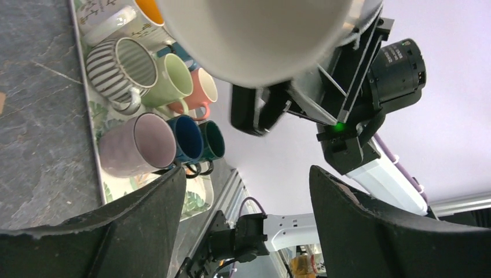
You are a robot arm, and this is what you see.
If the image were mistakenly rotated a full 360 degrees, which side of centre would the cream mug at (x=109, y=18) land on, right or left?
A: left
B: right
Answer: A
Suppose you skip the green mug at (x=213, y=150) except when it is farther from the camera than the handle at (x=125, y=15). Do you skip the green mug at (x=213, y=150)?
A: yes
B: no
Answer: B
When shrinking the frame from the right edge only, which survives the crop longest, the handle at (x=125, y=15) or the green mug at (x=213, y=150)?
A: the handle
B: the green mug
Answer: A
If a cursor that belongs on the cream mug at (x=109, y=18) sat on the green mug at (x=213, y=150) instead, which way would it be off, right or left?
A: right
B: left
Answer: A
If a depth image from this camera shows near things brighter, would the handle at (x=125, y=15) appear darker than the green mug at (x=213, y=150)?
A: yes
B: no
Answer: B
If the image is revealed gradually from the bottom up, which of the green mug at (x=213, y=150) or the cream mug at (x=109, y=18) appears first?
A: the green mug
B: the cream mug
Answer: A
